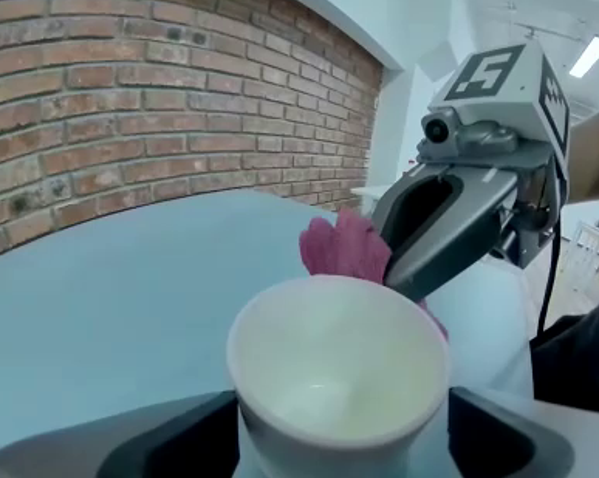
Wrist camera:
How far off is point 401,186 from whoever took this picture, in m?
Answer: 0.162
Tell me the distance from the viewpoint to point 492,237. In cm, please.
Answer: 9.9
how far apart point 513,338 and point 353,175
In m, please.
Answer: 1.185
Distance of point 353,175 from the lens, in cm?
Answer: 126.7
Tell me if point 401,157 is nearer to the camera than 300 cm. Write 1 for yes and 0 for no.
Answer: 1
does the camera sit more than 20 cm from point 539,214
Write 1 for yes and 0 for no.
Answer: 0
